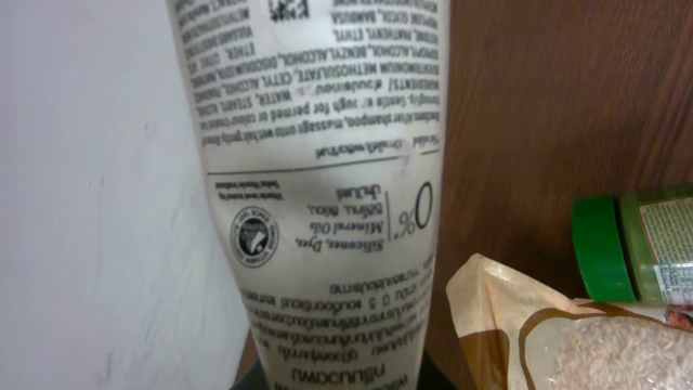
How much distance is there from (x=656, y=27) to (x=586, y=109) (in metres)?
0.070

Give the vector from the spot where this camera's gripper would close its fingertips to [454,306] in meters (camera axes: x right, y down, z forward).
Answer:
(0.064, 0.031, 0.111)

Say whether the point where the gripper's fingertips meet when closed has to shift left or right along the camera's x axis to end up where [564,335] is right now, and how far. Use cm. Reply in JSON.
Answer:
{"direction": "right", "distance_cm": 13.1}

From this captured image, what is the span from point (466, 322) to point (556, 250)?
0.127 meters

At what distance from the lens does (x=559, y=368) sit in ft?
0.634

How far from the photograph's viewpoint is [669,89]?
0.242 meters

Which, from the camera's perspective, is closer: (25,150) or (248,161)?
(248,161)

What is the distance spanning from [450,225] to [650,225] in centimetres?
16.4

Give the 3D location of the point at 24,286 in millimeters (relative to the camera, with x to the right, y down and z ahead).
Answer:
(-308, 87, 331)

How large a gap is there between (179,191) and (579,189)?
1.322 feet

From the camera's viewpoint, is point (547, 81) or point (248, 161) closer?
point (248, 161)

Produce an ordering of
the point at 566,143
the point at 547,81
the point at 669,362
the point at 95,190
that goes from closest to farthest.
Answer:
1. the point at 669,362
2. the point at 566,143
3. the point at 547,81
4. the point at 95,190

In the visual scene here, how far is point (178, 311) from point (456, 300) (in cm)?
37.0

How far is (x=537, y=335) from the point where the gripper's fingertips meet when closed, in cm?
16.4

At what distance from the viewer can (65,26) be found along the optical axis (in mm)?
317

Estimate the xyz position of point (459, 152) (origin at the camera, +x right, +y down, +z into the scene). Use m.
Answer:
(0.110, -0.043, 0.344)

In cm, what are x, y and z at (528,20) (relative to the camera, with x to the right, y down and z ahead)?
(16.8, -16.2, 32.2)

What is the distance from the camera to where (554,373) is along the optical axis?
19.1 cm

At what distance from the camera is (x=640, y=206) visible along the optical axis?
19.0 cm

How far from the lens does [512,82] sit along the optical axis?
1.054 ft

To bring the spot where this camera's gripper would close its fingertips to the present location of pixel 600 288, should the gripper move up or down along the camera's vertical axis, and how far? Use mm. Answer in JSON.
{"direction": "down", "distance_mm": 21}

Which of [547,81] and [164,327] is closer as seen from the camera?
[547,81]

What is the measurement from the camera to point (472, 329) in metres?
0.188

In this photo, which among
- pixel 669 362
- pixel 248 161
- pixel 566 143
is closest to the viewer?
pixel 248 161

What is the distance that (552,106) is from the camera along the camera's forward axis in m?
0.293

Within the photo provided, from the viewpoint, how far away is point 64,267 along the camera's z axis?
1.146 feet
